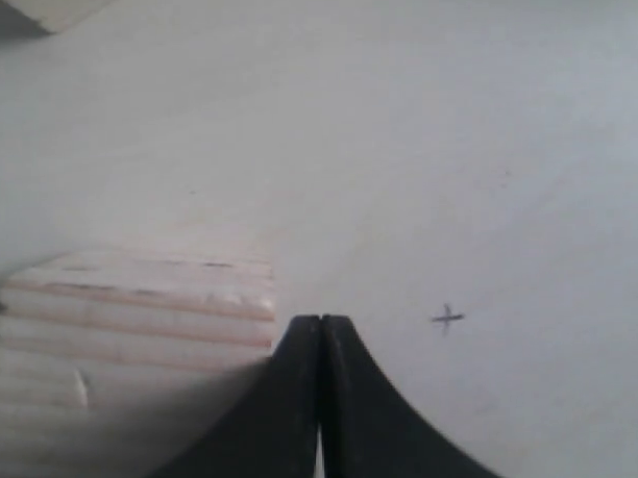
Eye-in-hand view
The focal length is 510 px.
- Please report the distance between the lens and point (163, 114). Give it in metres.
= 0.141
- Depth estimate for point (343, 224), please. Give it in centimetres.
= 14.9
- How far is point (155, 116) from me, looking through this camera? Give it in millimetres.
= 140
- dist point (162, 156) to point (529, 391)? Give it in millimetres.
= 129
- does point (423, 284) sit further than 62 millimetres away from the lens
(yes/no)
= yes
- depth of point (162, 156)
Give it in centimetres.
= 14.2
